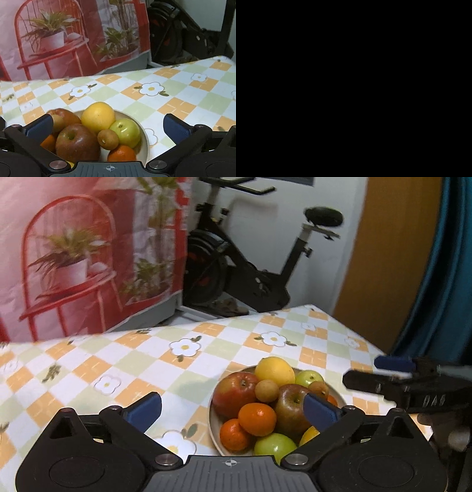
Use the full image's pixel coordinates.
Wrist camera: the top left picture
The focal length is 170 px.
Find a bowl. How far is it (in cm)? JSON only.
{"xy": [144, 141], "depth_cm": 21.7}
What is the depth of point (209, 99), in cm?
28.7
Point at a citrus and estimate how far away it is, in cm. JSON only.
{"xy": [98, 117], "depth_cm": 24.5}
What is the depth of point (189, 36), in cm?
106.7
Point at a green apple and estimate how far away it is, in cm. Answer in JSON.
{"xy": [125, 132], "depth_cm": 21.8}
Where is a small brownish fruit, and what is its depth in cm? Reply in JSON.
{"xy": [108, 139], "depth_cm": 19.8}
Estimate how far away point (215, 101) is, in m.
0.277
